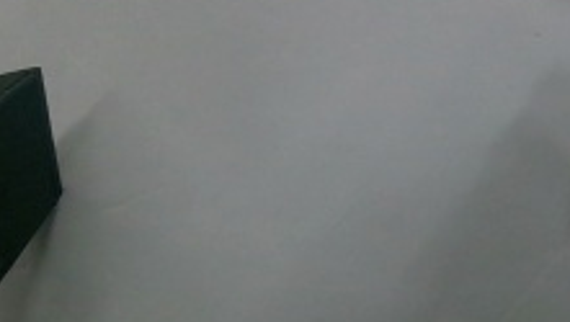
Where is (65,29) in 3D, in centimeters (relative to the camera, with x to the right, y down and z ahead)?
(-4.3, -2.6, 10.8)

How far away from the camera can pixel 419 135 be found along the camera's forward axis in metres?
0.102

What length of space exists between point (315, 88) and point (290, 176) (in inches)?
0.70

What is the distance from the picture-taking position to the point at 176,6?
0.110 metres

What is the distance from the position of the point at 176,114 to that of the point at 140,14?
23 mm

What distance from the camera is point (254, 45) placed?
0.353ft

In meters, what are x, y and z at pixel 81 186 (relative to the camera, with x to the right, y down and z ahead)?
(-0.035, 0.004, 0.098)

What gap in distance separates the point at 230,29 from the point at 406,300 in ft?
0.194

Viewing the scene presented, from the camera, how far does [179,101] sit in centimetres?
10.4

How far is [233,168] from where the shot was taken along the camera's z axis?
10.0 cm

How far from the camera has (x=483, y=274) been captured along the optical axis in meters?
0.094

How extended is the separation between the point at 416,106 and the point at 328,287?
0.120ft

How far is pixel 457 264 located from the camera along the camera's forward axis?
95 millimetres

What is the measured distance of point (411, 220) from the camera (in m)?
0.097

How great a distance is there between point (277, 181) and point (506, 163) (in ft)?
0.136

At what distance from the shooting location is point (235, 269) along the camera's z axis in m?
0.094

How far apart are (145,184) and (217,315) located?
0.025 meters

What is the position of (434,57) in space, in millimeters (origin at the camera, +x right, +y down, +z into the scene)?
(29, -20, 107)
